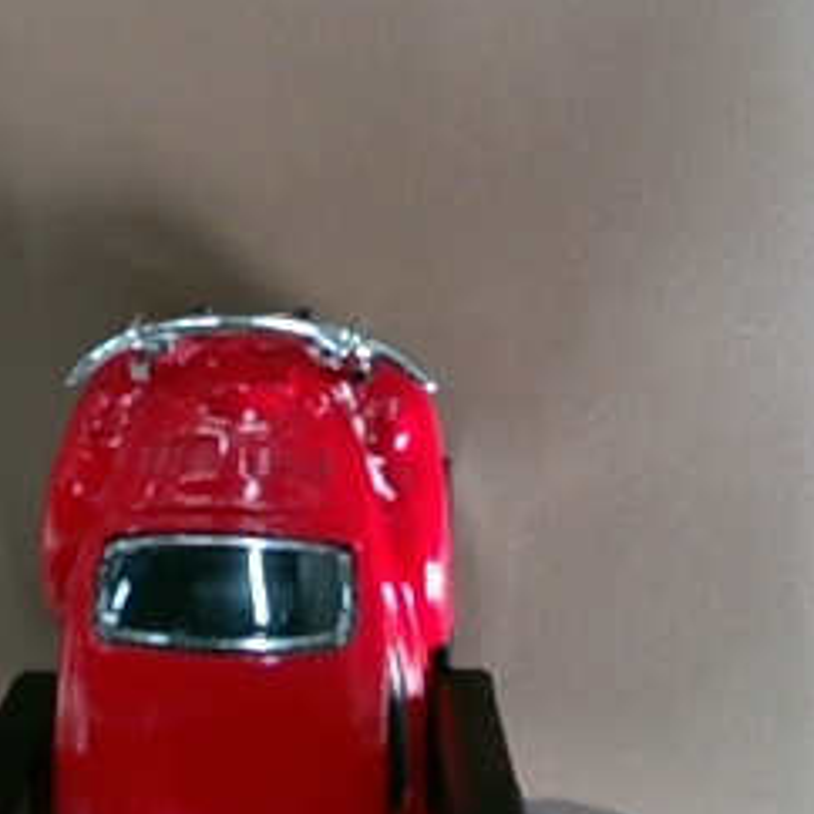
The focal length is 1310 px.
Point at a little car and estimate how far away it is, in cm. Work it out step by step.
Position in the image: (247, 543)
Opposite edges: (62, 676), (428, 676)
Apparent span = 428 - 62 = 366 px
Physical span ≈ 3.7 cm
Depth = focal length * physical span / apparent span = 1310 * 3.7 / 366 = 13.2 cm
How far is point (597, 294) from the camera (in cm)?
14.8
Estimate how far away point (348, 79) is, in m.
0.15
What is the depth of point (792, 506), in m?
0.15
